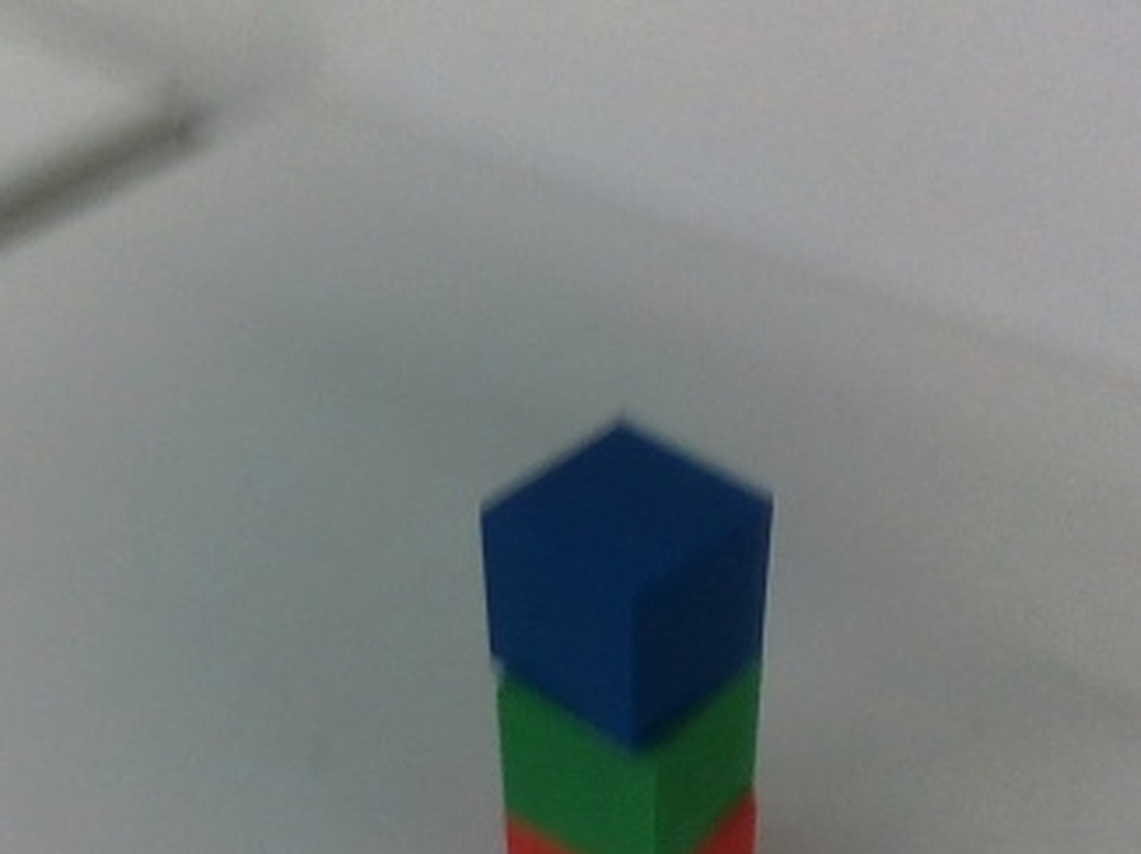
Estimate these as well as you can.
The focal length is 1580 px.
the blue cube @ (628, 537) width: 3.0 inches
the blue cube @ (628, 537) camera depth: 14.2 inches
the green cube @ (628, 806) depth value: 15.6 inches
